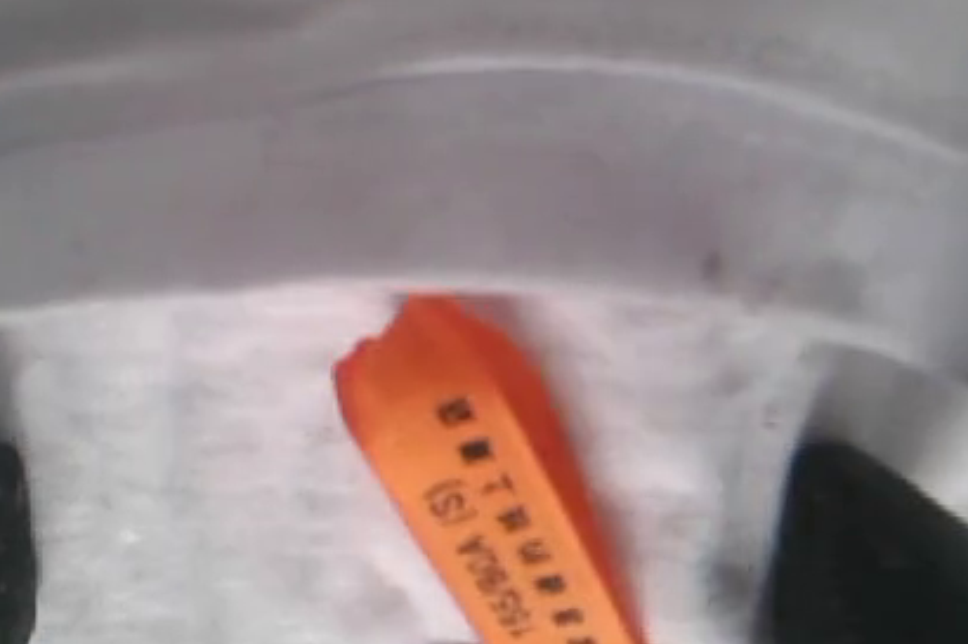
(1) how about the collar seen at (409, 123), up or down from the gripper axis in the gripper cam? Answer in JSON.
Solution: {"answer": "up"}
